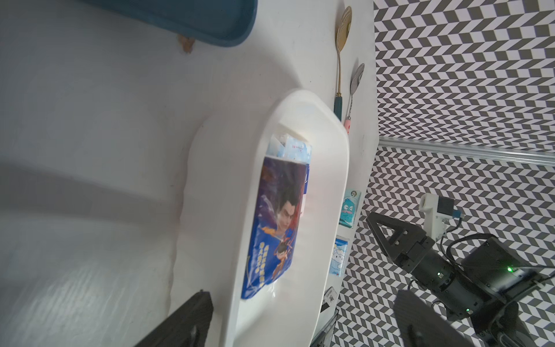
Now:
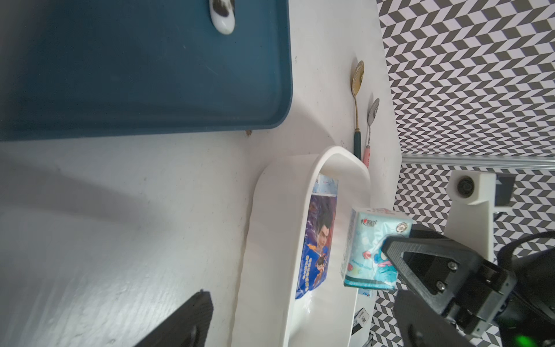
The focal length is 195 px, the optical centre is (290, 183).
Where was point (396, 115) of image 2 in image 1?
[378, 93]
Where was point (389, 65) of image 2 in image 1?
[377, 32]
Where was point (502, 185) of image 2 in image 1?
moved
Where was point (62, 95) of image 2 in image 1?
out of view
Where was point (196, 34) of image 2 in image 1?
out of view
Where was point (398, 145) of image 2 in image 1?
[377, 126]
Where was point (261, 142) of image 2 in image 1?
[209, 69]
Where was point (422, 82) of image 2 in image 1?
[408, 57]
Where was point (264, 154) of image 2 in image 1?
[214, 89]
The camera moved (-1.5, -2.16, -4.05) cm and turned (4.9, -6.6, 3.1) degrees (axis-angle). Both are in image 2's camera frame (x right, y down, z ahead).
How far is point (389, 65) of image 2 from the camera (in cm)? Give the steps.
Same point in image 1: (377, 32)
Lens distortion: small, but non-square pixels can throw off triangulation
Depth by eye ≈ 51.0 cm
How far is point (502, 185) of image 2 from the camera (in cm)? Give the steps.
Same point in image 1: it moved, so can't triangulate
Depth by eye ≈ 18.9 cm
